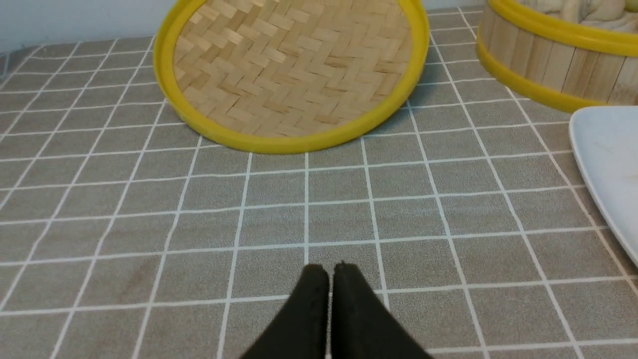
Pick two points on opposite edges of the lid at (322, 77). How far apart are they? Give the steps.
Physical size ≈ 24.0 cm
Opposite edges: (156, 77), (419, 77)
Apparent size = 419 - 156 = 263 px
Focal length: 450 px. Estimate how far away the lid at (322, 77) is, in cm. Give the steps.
Distance = focal length * physical size / apparent size = 450 * 24.0 / 263 = 41.1 cm
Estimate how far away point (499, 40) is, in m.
0.425
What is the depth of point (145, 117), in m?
0.427
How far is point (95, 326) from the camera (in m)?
0.264
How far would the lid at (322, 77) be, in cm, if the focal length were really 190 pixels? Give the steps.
Distance = focal length * physical size / apparent size = 190 * 24.0 / 263 = 17.3 cm
